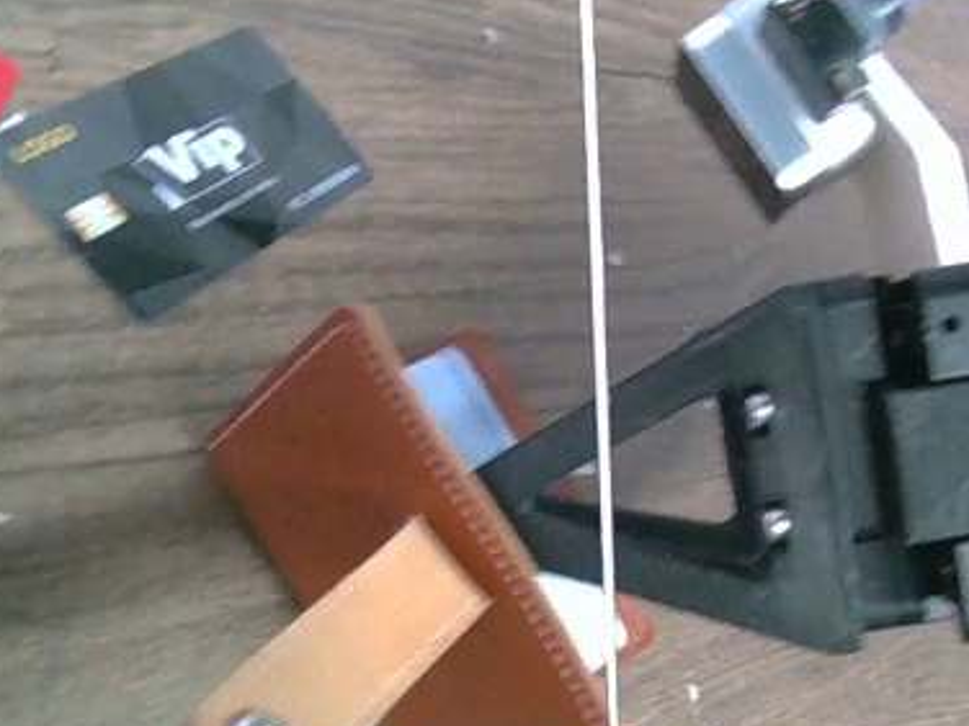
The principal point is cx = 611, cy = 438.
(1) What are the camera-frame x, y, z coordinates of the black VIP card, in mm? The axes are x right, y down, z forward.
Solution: (-109, -70, 256)
